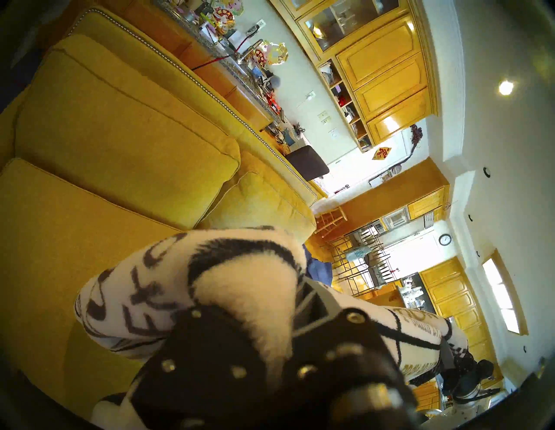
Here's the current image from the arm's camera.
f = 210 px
Does pixel (139, 241) lie beyond 1 metre of the camera?
A: Yes
B: No
Answer: B: No
Find the distance between pixel (428, 219) and the camera.
A: 4.07 metres
B: 8.81 metres
Answer: A: 4.07 metres
Could you check which is nearer to the camera, pixel (291, 27) or pixel (254, 210)?
A: pixel (254, 210)
B: pixel (291, 27)
Answer: A: pixel (254, 210)
Estimate how far from the lens pixel (170, 315) is.
A: 0.38 metres
B: 0.10 metres
C: 0.24 metres
D: 0.15 metres
Answer: B: 0.10 metres
Verify: pixel (436, 212) has smaller depth from the camera than pixel (254, 30).
A: No
B: Yes
Answer: A: No
How far is it from pixel (170, 315) over to pixel (436, 212)?
A: 4.95 metres
B: 2.56 metres
Answer: A: 4.95 metres
